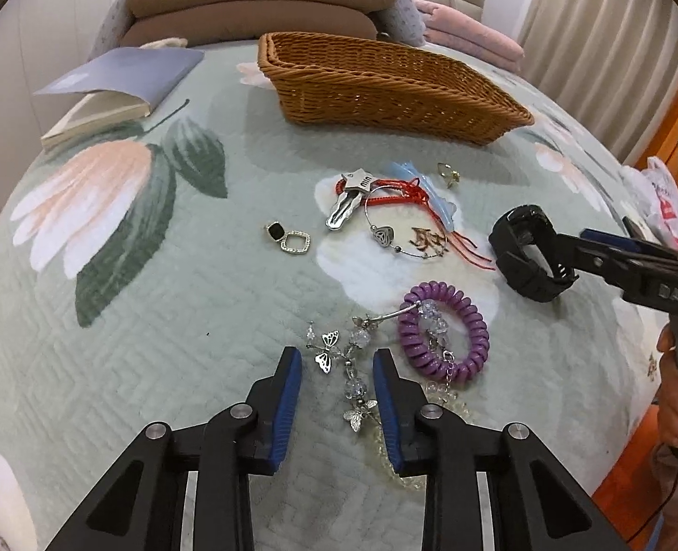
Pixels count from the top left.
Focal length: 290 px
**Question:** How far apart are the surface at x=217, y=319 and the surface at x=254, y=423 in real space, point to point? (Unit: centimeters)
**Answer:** 7.0

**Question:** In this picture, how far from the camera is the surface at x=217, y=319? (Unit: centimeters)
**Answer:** 12.7

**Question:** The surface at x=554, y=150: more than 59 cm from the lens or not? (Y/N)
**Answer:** N

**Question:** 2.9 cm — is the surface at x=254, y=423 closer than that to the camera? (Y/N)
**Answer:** N

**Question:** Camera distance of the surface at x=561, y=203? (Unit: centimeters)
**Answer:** 26.1

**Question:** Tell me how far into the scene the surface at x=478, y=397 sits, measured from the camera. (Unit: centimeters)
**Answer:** 12.5

